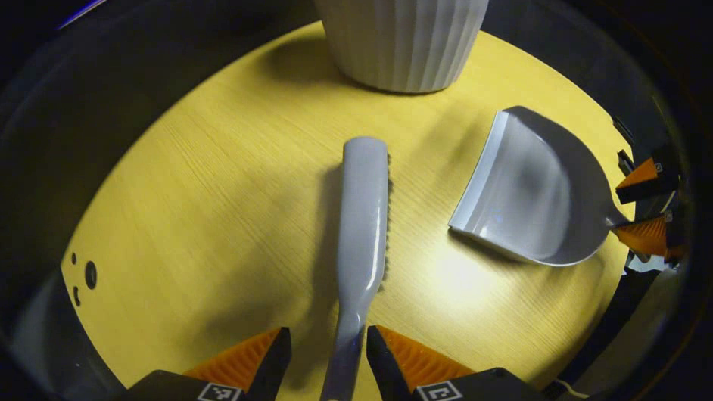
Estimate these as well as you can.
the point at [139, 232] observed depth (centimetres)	21
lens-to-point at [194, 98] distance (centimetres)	28
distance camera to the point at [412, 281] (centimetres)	20
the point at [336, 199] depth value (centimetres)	22
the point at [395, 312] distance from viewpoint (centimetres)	19
